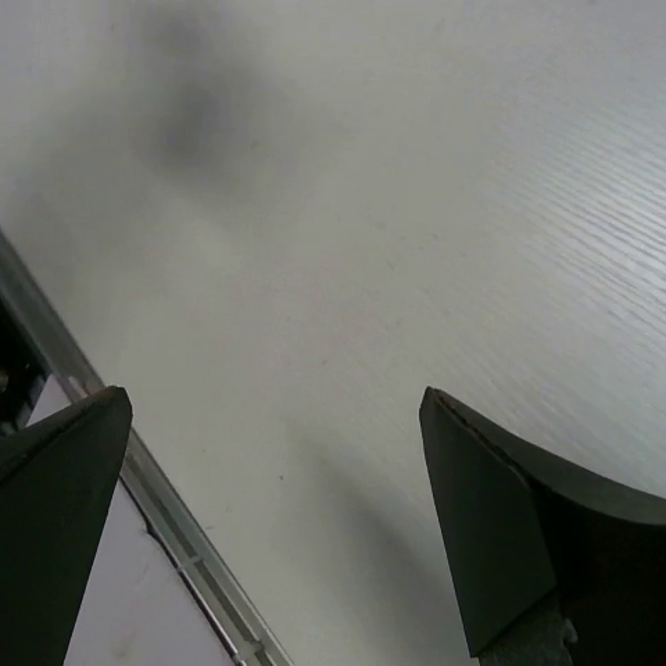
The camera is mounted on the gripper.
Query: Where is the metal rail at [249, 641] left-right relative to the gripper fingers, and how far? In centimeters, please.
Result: left by 2
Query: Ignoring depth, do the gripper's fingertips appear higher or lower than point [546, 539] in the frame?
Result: higher
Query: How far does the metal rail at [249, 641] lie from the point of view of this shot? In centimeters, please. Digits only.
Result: 31
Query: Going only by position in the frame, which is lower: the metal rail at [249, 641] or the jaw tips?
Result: the metal rail at [249, 641]
